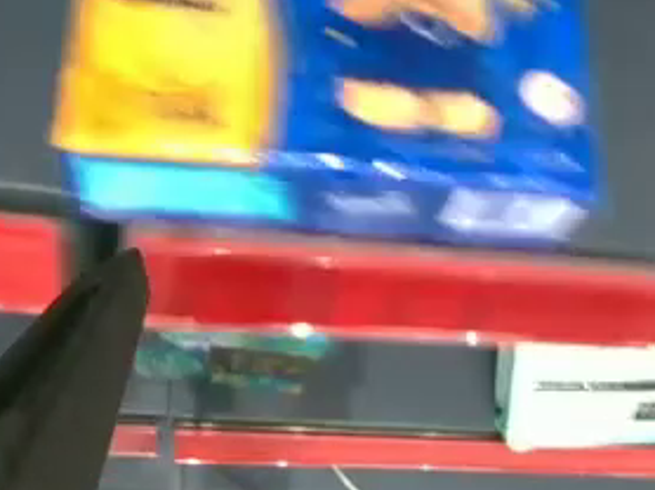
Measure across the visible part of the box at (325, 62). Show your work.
True size ≈ 14.8 cm
Edges: (64, 62), (585, 62)
Size in the image = 585 - 64 = 521 px
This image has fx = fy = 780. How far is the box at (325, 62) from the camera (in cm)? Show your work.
Distance = focal length × true size / size in the image = 780 × 14.8 / 521 = 22.2 cm
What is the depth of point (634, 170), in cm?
29.1
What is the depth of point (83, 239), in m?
0.247
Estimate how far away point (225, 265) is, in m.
0.251
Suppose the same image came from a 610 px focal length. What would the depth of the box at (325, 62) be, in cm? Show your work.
Distance = focal length × true size / size in the image = 610 × 14.8 / 521 = 17.3 cm
